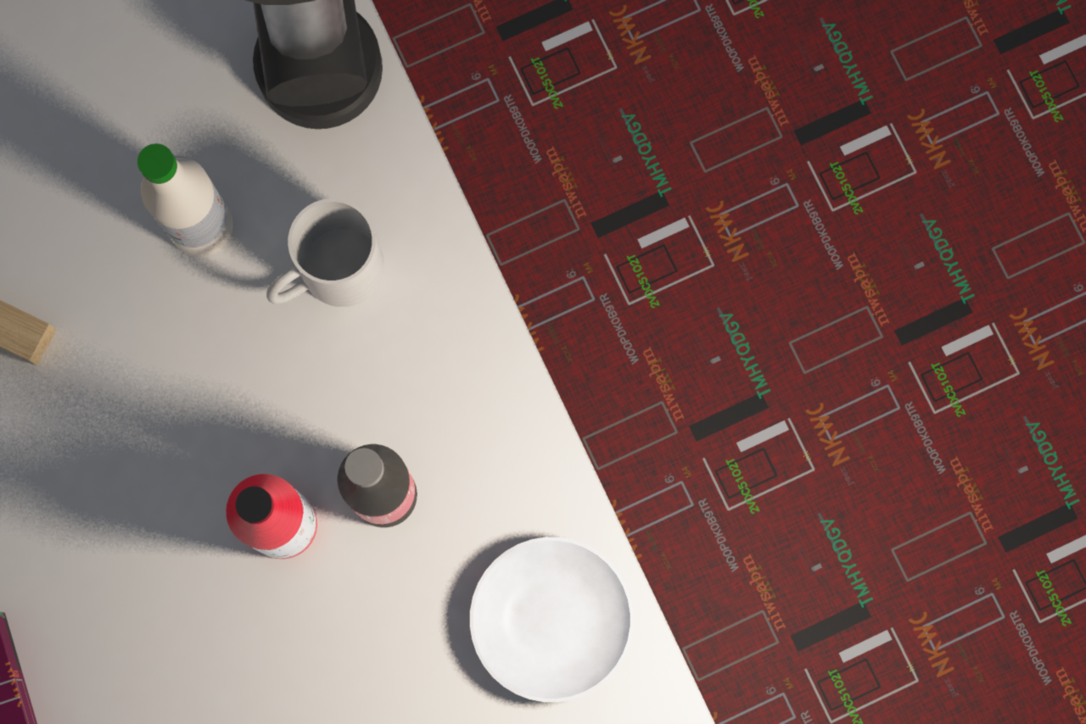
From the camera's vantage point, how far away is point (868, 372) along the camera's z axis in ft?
8.202

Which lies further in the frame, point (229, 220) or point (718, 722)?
point (718, 722)

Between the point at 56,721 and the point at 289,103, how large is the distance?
0.595 meters

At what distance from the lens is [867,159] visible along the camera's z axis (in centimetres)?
254.4

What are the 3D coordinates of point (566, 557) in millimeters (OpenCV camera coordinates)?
(21, 176, 1836)

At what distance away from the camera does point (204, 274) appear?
1.893 meters

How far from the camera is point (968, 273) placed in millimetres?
2521

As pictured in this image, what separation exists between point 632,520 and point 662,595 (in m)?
0.097

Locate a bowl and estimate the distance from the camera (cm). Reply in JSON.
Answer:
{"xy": [551, 619], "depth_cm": 183.9}

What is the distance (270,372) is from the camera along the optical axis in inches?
73.96

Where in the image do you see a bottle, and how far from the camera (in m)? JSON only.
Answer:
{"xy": [183, 201], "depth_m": 1.737}

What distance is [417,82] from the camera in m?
2.557

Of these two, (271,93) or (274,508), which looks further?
(271,93)

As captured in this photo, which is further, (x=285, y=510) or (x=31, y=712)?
(x=31, y=712)

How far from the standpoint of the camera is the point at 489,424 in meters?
1.872

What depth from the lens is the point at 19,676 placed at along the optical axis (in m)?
1.818

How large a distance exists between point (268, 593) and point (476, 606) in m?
0.192

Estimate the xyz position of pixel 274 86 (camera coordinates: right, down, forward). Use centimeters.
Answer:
(-23.7, -24.4, 179.9)

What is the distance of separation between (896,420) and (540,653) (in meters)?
0.810
